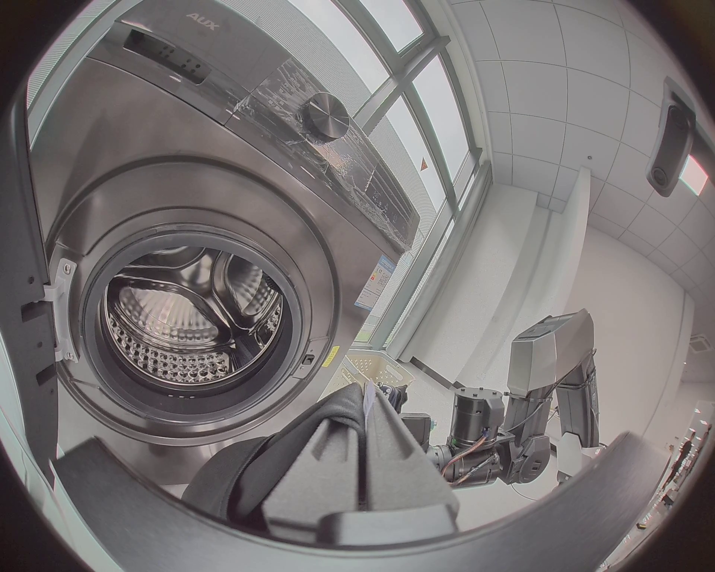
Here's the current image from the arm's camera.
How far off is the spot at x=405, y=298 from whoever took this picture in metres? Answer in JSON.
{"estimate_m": 2.07}
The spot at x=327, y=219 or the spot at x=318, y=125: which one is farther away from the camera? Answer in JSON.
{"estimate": "spot at x=327, y=219"}
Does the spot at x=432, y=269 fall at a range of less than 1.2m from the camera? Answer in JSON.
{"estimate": false}
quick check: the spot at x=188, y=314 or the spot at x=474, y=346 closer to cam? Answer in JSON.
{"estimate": "spot at x=188, y=314"}
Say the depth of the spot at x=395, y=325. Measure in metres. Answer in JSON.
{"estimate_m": 2.12}
